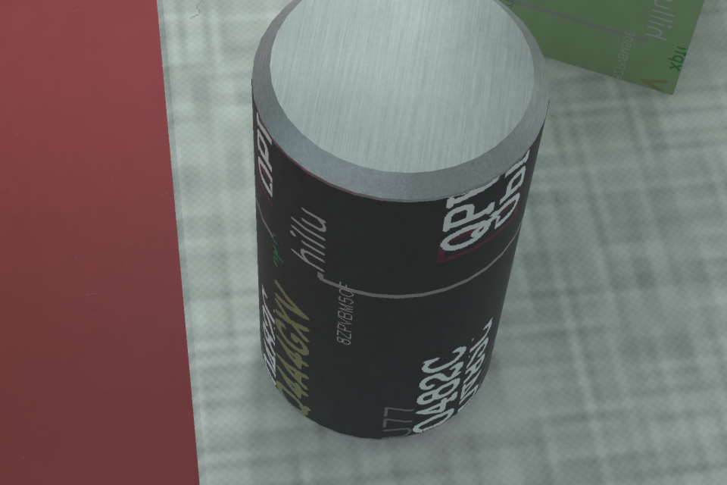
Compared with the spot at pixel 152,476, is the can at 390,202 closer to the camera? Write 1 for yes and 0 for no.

1

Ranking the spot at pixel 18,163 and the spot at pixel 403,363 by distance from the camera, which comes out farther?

The spot at pixel 18,163 is the more distant one.

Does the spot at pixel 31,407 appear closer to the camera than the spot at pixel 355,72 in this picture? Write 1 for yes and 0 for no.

0

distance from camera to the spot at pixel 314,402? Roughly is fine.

It's roughly 16 inches from the lens.

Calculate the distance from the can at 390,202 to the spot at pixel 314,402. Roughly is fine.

I'd say 4 inches.

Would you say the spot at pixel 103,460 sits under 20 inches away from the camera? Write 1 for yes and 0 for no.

0

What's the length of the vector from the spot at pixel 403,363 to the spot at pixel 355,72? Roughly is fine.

That's roughly 3 inches.

